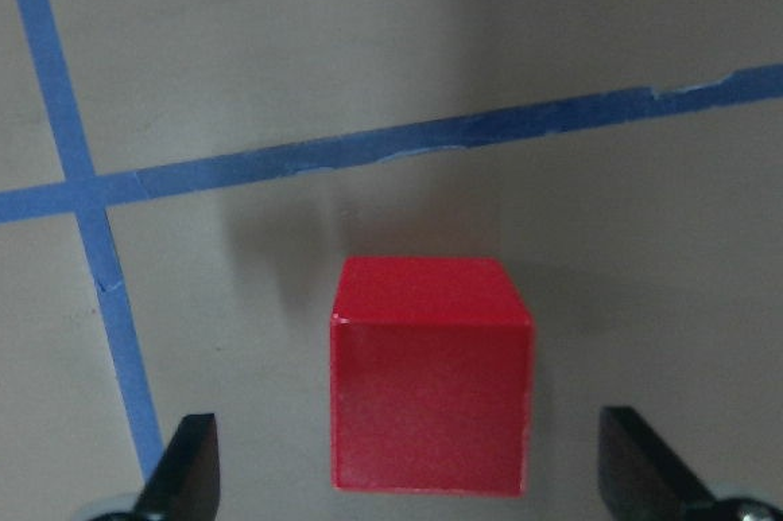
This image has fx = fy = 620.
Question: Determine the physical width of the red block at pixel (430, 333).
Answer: 4.7 cm

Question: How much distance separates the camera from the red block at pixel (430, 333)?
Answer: 14.7 cm

